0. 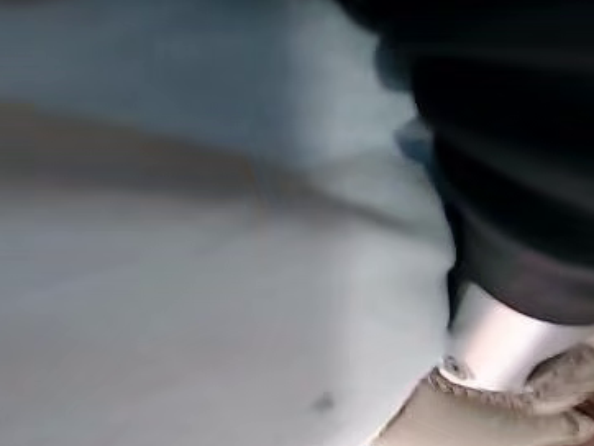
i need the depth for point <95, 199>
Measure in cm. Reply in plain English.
From the lens, point <95, 199> is about 9.4 centimeters away.
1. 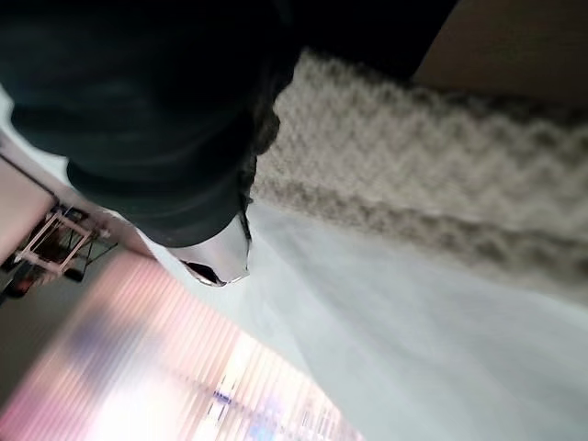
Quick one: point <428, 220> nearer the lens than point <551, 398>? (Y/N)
Y
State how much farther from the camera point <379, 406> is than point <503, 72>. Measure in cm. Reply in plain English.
Point <379, 406> sits deeper in the scene than point <503, 72>, by 7.6 centimeters.
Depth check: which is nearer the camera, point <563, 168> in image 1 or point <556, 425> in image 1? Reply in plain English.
In the comparison between point <563, 168> in image 1 and point <556, 425> in image 1, the closer to the camera is point <563, 168> in image 1.
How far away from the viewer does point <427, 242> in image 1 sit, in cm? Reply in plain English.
The camera is separated from point <427, 242> in image 1 by 8.5 centimeters.
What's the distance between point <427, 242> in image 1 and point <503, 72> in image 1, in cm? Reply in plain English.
Between point <427, 242> in image 1 and point <503, 72> in image 1, the distance is 6.4 centimeters.
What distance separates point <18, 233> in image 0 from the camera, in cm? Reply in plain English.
In camera coordinates, point <18, 233> in image 0 has a depth of 8.9 centimeters.
